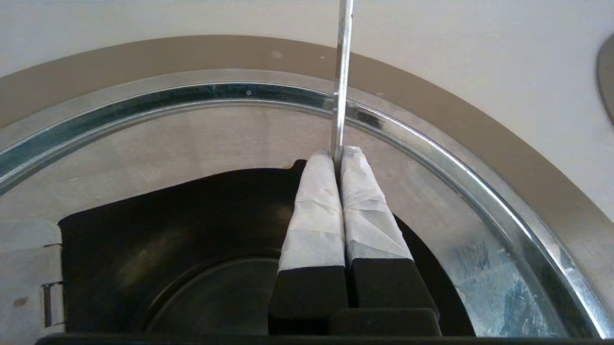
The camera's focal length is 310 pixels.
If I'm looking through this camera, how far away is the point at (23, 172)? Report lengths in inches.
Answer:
5 in
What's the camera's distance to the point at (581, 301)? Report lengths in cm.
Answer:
12 cm
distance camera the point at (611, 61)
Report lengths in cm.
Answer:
21 cm
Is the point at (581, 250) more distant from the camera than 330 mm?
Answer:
no
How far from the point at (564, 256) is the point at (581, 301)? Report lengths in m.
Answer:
0.02 m
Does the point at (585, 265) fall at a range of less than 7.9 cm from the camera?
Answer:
no
